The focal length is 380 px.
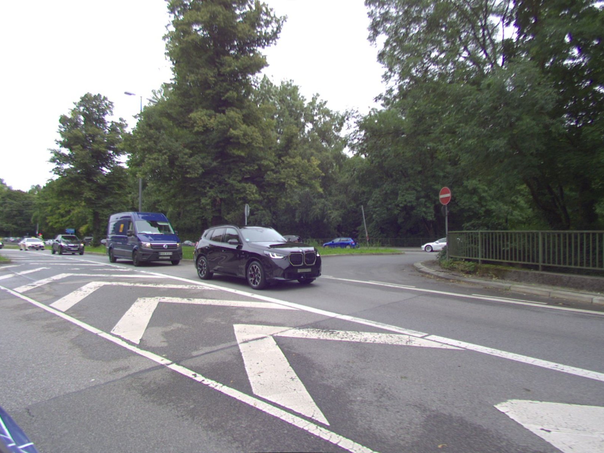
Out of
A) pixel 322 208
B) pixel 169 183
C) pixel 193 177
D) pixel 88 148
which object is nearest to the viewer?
pixel 193 177

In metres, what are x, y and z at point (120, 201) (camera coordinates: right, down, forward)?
(-18.90, -2.51, 38.77)

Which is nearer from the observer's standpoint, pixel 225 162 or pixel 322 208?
pixel 225 162

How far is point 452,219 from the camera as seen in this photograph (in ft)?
148

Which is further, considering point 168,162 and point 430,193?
point 430,193

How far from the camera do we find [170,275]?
13.6 meters

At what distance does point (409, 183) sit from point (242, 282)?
33796 millimetres

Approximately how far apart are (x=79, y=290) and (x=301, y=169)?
50.8 feet

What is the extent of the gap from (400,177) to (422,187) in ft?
18.3

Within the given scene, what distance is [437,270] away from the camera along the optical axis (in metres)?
12.7

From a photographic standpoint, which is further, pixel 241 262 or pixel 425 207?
pixel 425 207

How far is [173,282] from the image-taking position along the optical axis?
1135 centimetres

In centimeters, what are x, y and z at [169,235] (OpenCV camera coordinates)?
(-654, 43, 1845)

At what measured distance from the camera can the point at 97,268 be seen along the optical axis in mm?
16738

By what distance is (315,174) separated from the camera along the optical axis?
2296 cm

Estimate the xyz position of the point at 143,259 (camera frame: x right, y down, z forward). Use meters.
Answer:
(-7.08, 1.41, 16.65)

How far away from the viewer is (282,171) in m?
22.1

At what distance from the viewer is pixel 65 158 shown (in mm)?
38262

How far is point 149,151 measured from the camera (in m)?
21.4

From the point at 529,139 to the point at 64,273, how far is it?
16785 millimetres

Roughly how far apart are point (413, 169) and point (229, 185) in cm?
2856

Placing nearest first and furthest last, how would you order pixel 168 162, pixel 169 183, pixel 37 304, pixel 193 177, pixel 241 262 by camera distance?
1. pixel 37 304
2. pixel 241 262
3. pixel 193 177
4. pixel 168 162
5. pixel 169 183

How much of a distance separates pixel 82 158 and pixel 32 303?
1286 inches
